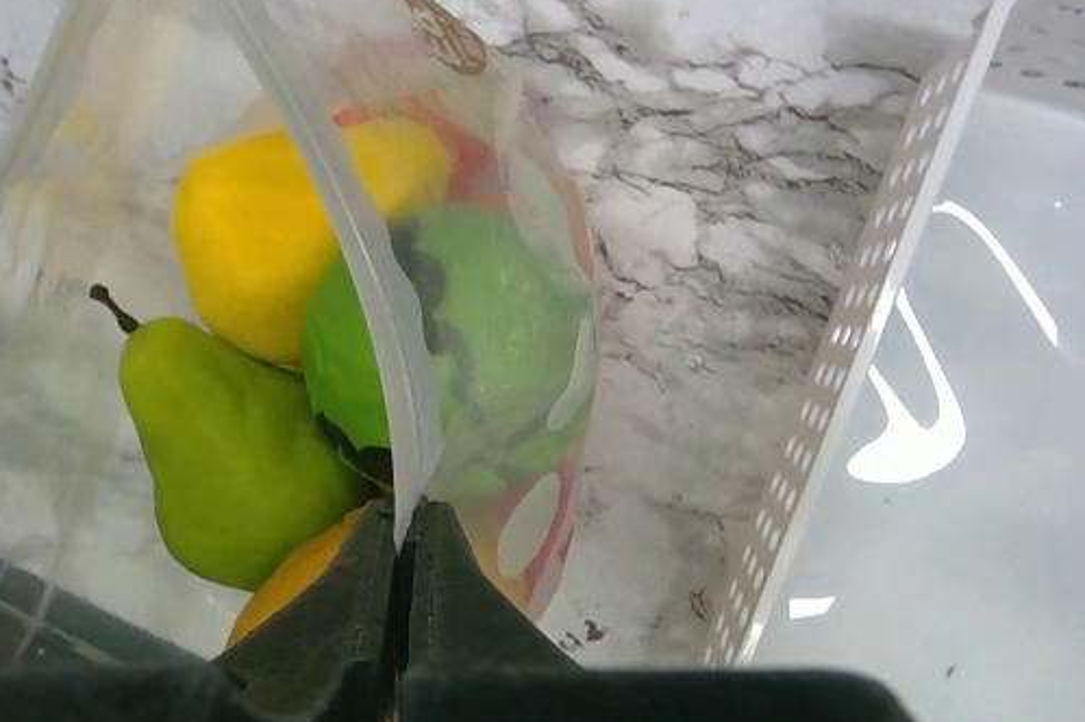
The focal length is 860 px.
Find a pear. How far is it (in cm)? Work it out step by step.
Pixel: (251, 483)
Edges: (144, 456), (283, 371)
Apparent span = √((283 − 144)² + (456 − 371)²) = 163 px
Real span ≈ 4.8 cm
Distance = focal length × real span ÷ apparent span = 860 × 4.8 ÷ 163 = 25.3 cm
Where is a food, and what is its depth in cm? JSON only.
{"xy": [255, 238], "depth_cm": 24.7}
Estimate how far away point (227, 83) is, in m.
0.361
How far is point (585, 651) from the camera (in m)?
0.368
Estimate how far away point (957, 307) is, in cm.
32.4
